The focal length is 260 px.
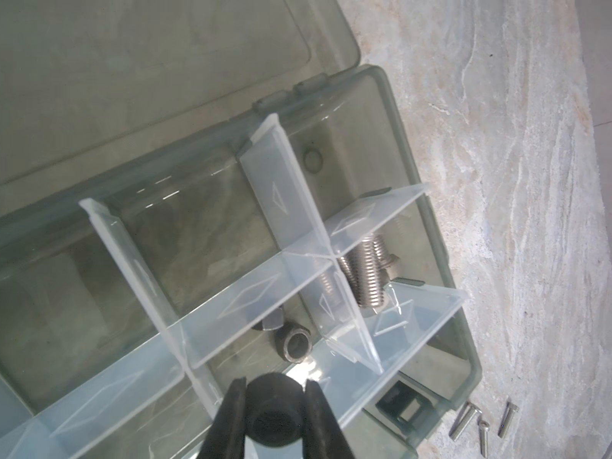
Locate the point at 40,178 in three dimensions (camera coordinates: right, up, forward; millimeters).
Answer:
(-119, 22, 101)

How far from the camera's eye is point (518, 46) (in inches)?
12.04

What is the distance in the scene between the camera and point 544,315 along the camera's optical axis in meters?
0.35

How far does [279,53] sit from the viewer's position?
160 millimetres

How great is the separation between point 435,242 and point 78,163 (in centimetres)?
20.2

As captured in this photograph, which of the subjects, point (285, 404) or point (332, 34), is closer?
point (285, 404)

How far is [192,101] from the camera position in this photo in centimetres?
13.4

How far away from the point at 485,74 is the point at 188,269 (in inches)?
12.36

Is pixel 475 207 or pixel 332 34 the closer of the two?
pixel 332 34

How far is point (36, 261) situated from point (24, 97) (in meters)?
0.07

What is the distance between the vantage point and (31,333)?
9.8 centimetres

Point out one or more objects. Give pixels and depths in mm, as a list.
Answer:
- black nut [273, 421]: 76 mm

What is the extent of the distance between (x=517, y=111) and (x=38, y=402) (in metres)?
0.44

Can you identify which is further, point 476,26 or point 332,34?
point 476,26

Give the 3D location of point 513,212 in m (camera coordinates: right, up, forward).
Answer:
(0.215, 0.015, 0.307)

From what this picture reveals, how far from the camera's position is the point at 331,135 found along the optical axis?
0.18 meters

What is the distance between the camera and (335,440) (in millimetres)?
62

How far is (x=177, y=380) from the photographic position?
89 millimetres
